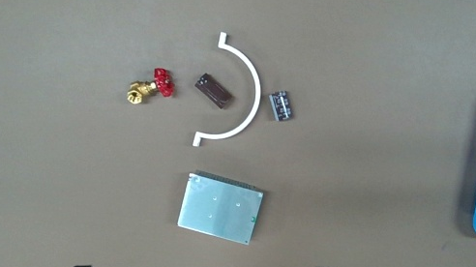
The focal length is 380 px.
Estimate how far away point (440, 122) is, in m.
0.641
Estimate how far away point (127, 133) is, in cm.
68.0
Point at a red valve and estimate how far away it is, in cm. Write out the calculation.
Location: (163, 79)
Edges: (157, 67), (171, 95)
Apparent size = √((171 − 157)² + (95 − 67)²) = 31 px
Real size ≈ 5.1 cm
Depth = focal length × real size / apparent size = 380 × 5.1 / 31 = 62.5 cm
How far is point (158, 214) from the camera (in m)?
0.698
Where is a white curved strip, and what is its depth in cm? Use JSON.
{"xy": [223, 44], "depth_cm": 62.3}
